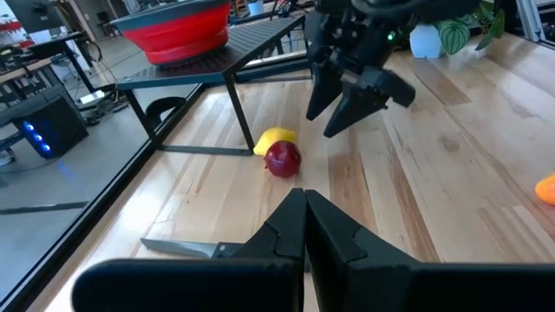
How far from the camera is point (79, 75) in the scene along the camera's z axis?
3.753 m

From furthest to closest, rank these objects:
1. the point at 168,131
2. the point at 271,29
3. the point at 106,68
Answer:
the point at 106,68 → the point at 168,131 → the point at 271,29

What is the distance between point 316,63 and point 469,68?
341mm

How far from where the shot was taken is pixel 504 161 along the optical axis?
308 millimetres

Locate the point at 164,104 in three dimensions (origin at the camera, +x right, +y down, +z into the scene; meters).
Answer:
(-0.262, -0.123, 0.639)

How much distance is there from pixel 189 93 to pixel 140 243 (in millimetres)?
489

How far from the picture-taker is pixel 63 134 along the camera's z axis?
2.994m

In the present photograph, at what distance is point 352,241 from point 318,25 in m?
0.304

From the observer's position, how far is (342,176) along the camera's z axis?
1.156ft

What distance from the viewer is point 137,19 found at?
1.225 ft

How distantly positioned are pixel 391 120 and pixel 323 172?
157mm

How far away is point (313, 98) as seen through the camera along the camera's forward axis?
0.401 metres

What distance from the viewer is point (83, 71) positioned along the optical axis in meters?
3.763

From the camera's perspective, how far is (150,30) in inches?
15.27

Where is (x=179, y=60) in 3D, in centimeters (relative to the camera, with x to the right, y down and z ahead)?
(-15.5, -15.2, 43.4)

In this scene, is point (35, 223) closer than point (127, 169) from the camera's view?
No

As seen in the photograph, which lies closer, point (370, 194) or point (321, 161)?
point (370, 194)

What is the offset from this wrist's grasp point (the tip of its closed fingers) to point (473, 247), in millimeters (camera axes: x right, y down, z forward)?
(154, 56, 125)

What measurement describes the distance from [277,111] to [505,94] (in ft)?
1.231

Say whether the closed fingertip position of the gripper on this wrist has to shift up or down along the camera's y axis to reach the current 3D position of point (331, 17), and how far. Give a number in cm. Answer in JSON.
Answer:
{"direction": "up", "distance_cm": 17.3}

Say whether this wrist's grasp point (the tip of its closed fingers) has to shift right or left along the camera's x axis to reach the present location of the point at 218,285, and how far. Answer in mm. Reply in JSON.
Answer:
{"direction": "left", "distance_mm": 18}

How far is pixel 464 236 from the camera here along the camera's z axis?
0.804 feet

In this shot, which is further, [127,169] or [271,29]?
[271,29]

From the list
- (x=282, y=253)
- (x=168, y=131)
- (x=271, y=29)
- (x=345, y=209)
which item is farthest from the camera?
(x=168, y=131)

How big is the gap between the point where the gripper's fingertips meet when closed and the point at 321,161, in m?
0.283

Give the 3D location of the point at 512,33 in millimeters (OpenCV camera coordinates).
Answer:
(520, -278, 619)

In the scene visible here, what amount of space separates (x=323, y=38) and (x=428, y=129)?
0.654ft
